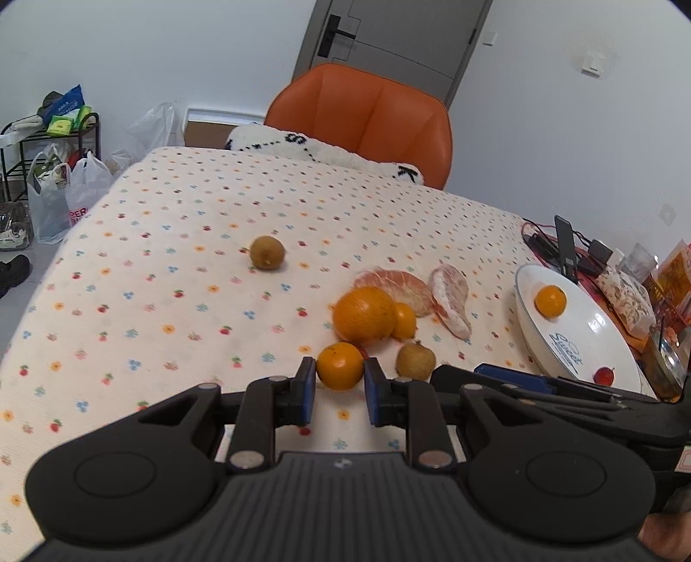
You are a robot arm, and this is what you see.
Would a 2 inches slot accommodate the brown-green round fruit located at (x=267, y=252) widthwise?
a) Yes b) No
a) Yes
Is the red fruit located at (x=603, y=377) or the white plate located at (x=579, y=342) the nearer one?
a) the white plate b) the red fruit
b) the red fruit
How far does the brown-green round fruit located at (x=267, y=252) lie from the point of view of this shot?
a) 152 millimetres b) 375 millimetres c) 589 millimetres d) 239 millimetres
d) 239 millimetres
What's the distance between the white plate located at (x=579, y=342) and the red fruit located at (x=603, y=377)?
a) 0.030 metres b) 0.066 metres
b) 0.066 metres
